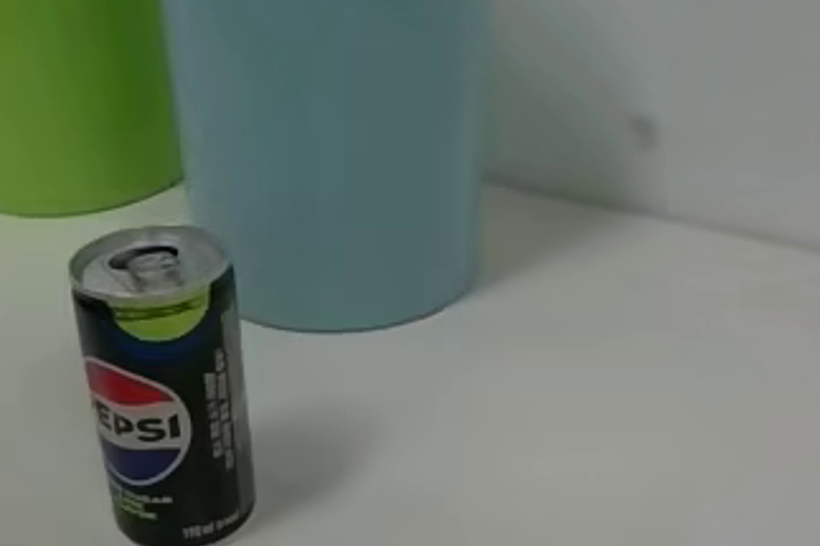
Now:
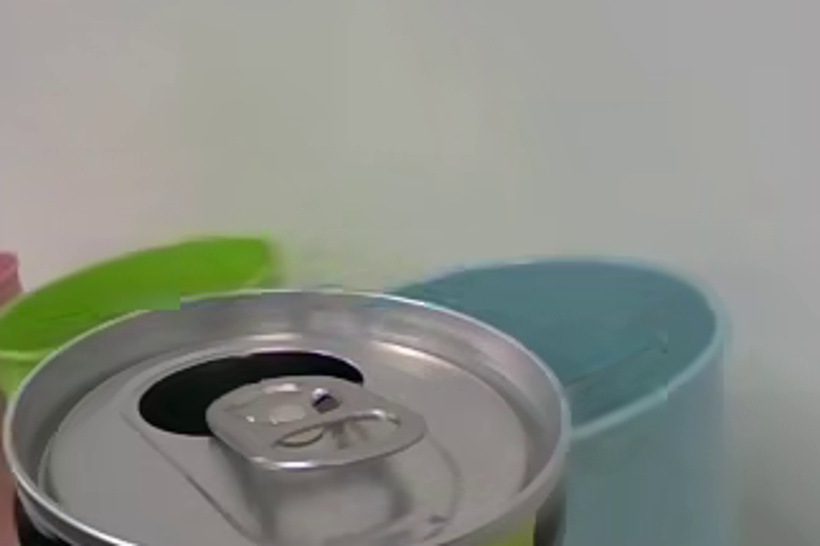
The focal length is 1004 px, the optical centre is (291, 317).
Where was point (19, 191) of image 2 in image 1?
out of view
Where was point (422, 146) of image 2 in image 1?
out of view
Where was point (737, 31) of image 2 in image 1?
out of view
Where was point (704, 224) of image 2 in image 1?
out of view
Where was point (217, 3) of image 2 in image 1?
out of view
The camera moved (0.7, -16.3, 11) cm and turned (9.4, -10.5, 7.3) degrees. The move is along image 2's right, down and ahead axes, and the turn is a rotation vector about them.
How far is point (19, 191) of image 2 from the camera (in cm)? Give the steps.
Match in image 1: out of view, so can't triangulate
Estimated depth ~ 76.7 cm
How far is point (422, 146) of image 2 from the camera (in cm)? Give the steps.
Match in image 1: out of view, so can't triangulate
Estimated depth ~ 50.1 cm
